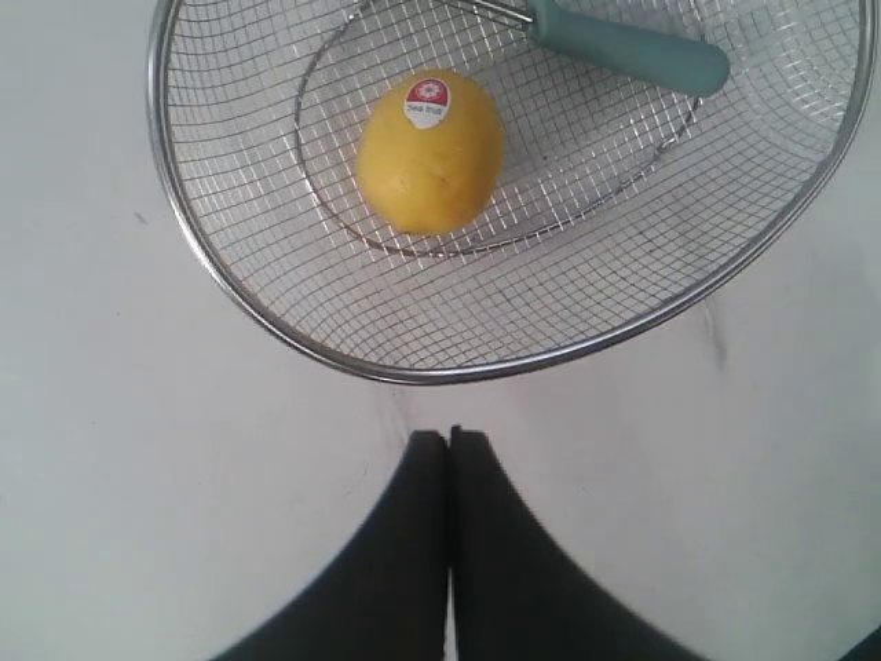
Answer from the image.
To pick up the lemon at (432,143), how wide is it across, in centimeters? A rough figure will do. about 5 centimeters
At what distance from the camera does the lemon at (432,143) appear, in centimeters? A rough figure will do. about 24 centimeters
